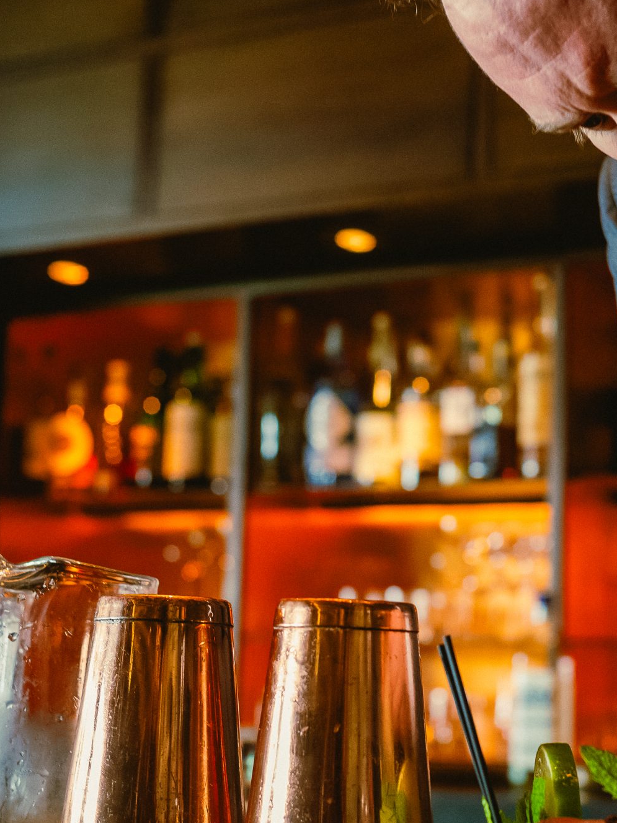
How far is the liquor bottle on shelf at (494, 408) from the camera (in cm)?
285.4
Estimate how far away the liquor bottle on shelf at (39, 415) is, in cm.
345.5
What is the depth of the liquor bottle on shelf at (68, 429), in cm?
341.6
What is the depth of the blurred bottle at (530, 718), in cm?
264.8
